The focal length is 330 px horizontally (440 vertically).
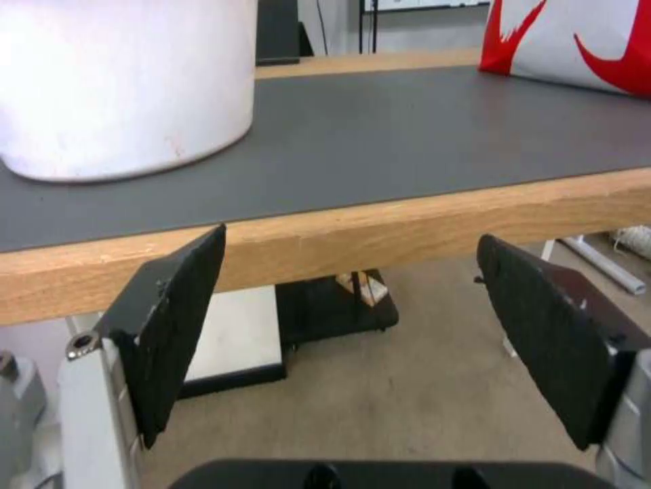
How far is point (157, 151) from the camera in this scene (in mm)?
235

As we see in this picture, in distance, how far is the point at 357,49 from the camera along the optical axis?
300.2 cm

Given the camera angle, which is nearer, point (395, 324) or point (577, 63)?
point (577, 63)

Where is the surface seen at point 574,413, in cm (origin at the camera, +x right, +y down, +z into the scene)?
(6.2, 3.1, 8.2)

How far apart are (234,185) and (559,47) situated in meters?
0.42

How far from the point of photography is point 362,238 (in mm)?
196

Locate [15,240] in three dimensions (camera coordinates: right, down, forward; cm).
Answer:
(-17.7, -0.3, 18.5)

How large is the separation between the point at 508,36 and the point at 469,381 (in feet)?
2.96

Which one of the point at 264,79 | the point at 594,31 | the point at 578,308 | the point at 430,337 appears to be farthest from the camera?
the point at 430,337

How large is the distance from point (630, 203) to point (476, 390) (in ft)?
3.26

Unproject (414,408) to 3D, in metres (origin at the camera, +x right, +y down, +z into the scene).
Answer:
(0.283, 0.385, 1.047)

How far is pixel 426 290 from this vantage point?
1.47 metres

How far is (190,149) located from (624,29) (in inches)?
17.58

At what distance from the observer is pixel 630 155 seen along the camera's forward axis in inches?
9.86

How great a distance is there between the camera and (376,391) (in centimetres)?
109.3

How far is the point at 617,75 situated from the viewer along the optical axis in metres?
0.37

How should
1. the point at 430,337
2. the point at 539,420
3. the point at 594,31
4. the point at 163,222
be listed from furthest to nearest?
1. the point at 430,337
2. the point at 539,420
3. the point at 594,31
4. the point at 163,222

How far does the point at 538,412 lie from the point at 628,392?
1.19 meters

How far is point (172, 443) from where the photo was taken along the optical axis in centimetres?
99.3

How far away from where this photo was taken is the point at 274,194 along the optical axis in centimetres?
21.8

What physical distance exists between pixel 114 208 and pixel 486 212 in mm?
236

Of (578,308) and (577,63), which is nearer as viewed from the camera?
(578,308)

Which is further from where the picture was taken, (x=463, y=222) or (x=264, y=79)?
(x=264, y=79)
